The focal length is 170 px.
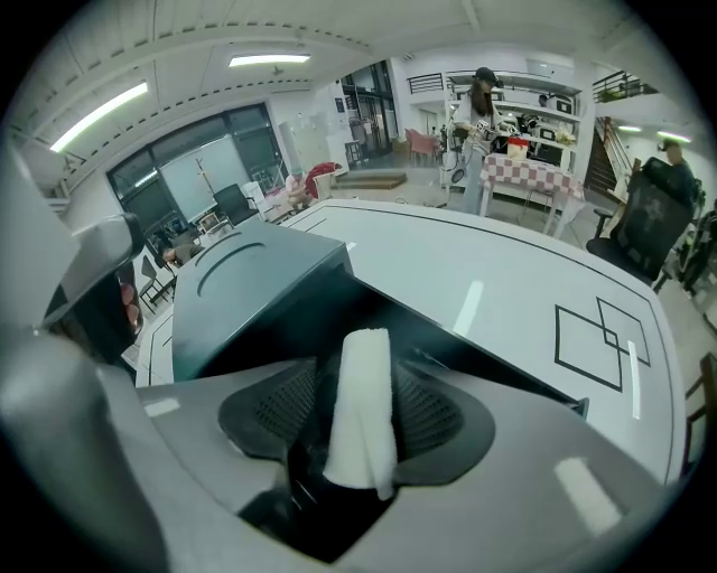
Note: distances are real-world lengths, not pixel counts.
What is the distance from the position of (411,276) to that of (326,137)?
4.78m

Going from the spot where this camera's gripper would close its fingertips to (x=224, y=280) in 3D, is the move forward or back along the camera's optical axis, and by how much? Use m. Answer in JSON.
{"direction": "forward", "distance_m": 0.023}

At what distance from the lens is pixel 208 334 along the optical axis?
85mm

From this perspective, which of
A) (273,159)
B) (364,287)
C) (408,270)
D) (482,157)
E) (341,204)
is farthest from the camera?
(273,159)

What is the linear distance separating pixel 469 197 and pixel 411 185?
6.366ft

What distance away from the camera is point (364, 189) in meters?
3.32

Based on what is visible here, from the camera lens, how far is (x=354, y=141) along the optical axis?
3.92 m

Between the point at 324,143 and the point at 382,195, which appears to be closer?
the point at 382,195

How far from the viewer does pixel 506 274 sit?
0.15m

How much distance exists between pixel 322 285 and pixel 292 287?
2.4 cm

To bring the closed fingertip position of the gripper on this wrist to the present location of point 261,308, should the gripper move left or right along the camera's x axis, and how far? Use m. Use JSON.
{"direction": "left", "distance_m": 0.051}

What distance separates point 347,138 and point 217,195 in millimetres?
3536

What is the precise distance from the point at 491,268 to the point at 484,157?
1.67 m

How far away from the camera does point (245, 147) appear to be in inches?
110.48

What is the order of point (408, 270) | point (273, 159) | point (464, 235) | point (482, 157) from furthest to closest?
1. point (273, 159)
2. point (482, 157)
3. point (464, 235)
4. point (408, 270)

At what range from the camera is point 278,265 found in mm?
125

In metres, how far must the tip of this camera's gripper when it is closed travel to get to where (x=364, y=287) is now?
0.05

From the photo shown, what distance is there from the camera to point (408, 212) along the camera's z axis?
1.023 feet

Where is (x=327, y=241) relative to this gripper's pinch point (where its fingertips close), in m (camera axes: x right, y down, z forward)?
(-0.018, -0.086, 0.033)

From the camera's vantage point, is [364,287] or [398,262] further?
[398,262]

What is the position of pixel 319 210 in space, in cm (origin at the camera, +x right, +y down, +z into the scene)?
(-9.8, -18.3, 42.1)

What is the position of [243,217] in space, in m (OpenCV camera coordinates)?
(-1.926, -1.071, 2.470)

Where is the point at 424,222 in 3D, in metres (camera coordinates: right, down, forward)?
(0.116, -0.101, 0.273)

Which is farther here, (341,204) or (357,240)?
(341,204)

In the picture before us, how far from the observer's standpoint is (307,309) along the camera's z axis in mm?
119

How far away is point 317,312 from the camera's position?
127 mm

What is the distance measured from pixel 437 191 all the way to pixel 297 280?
3267mm
